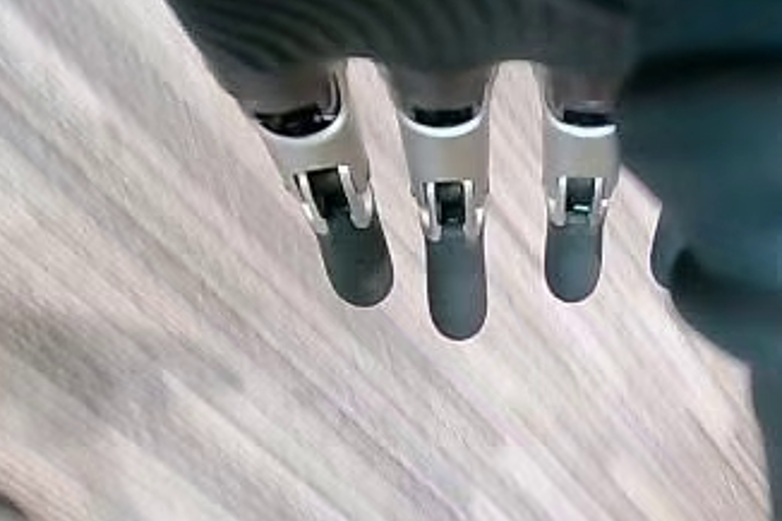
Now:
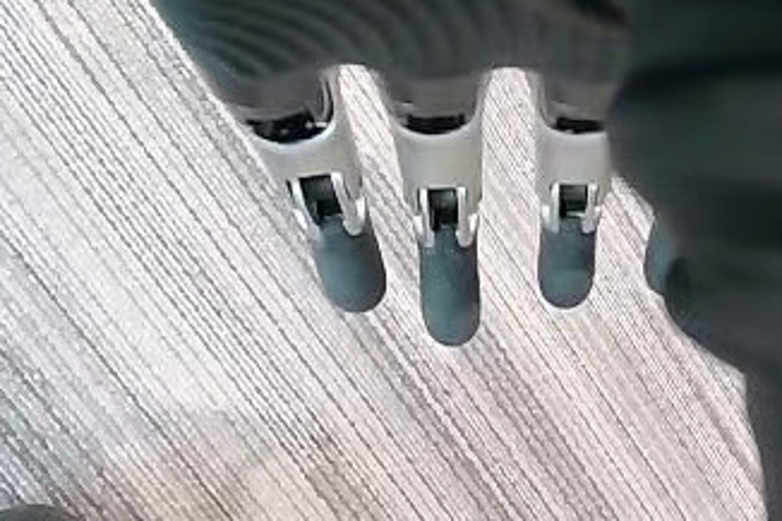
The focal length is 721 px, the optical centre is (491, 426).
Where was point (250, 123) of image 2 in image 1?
on the gripper
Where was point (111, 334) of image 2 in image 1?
out of view
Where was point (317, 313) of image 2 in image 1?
out of view
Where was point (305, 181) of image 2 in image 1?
on the gripper
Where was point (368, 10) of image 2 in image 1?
on the gripper
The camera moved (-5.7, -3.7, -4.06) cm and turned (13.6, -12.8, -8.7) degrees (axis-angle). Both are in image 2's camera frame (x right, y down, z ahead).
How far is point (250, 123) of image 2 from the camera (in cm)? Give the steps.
Match in image 1: it moves with the camera, so can't triangulate
Depth by eye ≈ 11.4 cm
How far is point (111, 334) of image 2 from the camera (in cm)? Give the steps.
Match in image 1: out of view, so can't triangulate
Depth by eye ≈ 40.9 cm
